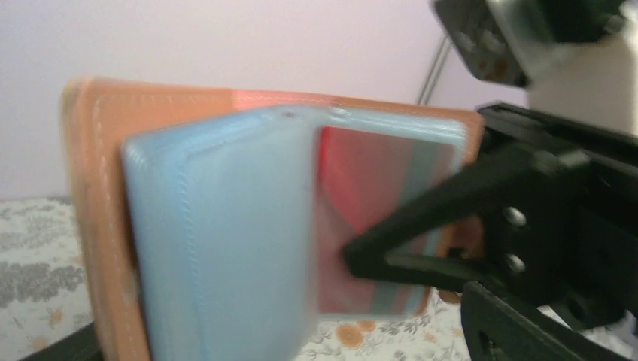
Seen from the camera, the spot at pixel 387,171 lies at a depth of 12.2 cm.
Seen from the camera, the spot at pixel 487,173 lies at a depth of 11.3 cm.
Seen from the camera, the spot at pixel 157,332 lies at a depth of 7.0 cm.
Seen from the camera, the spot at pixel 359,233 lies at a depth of 13.3 cm.
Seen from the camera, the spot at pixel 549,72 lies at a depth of 11.0 cm.
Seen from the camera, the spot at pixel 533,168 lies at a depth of 10.4 cm.
